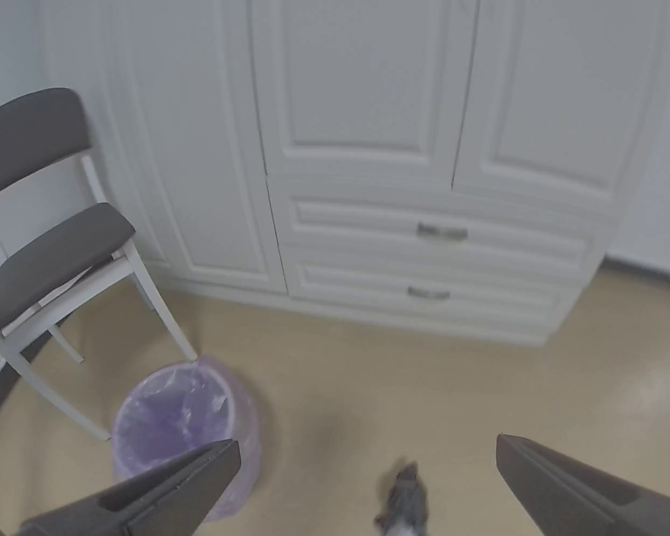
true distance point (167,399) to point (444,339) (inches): 28.2
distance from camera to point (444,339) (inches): 30.2
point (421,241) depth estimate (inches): 24.3
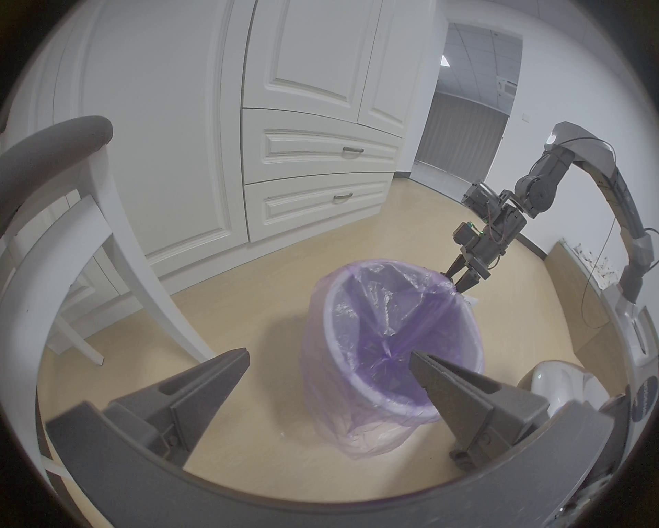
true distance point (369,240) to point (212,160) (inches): 26.2
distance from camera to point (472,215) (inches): 63.2
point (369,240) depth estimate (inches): 31.4
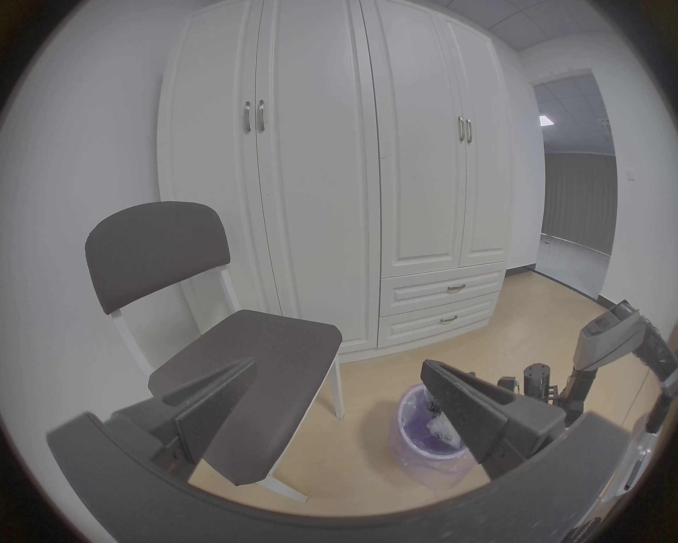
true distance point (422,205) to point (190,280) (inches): 36.7
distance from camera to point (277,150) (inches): 19.6
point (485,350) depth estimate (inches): 31.2
